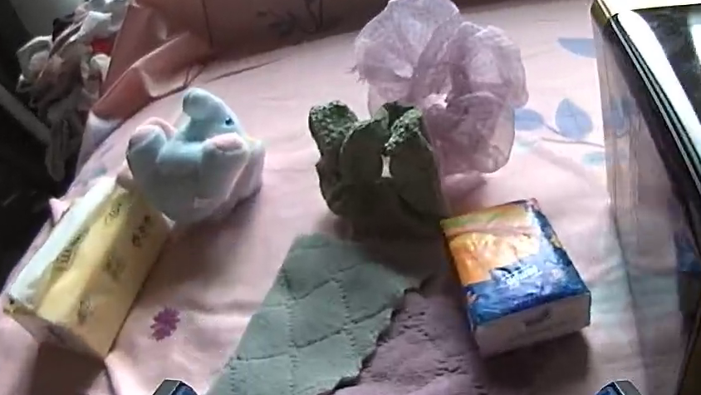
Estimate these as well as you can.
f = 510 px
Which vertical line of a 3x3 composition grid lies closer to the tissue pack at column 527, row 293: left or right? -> right
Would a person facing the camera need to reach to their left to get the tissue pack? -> yes
